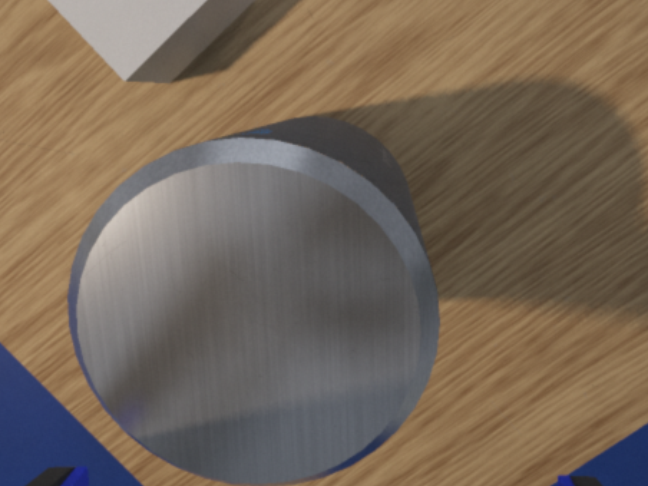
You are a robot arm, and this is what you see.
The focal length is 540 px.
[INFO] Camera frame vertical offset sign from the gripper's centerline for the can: up
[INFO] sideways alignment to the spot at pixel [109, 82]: left: 8.9 cm
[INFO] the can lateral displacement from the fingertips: left: 1.1 cm
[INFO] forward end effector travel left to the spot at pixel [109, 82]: 11.0 cm
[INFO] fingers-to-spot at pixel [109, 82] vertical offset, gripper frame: up: 8.2 cm
